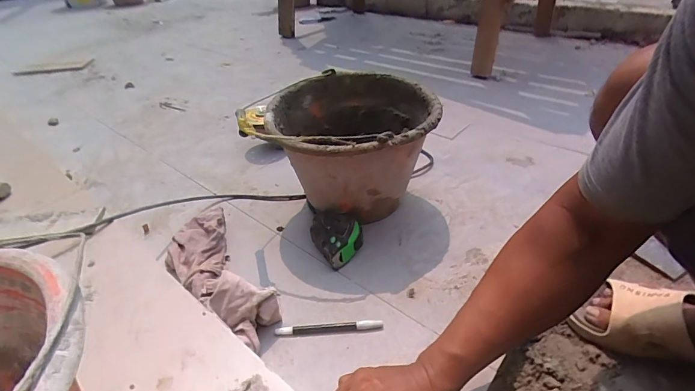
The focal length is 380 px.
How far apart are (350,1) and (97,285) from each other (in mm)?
2276

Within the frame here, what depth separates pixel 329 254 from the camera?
0.580 m

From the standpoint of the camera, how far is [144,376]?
0.371m

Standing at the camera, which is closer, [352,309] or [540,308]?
[540,308]

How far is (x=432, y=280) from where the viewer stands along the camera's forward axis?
1.885 ft

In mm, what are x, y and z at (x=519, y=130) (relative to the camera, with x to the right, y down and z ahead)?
(410, -155, 896)

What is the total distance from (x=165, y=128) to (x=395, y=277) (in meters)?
0.734

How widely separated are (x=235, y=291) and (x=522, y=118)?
84.9 centimetres

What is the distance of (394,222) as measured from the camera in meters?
0.680

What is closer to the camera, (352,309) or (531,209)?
(352,309)

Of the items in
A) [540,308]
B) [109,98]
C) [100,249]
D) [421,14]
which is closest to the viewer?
[540,308]

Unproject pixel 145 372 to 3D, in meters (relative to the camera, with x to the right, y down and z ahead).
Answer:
(-0.201, 0.176, 0.374)

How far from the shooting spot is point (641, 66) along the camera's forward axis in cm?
36.9

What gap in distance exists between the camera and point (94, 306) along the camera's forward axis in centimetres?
44.2

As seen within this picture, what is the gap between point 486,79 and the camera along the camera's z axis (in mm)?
1187

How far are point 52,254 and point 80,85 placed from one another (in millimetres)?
951

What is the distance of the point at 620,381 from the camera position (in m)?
0.506

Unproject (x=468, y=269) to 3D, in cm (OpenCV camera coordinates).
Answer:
(18.8, 11.5, 58.7)

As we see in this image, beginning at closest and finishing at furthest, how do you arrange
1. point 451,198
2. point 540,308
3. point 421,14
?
point 540,308 → point 451,198 → point 421,14

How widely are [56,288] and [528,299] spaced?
39.0 cm

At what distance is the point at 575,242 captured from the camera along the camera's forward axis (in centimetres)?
35.0

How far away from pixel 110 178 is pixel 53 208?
246 mm

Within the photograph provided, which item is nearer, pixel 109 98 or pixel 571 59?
pixel 109 98
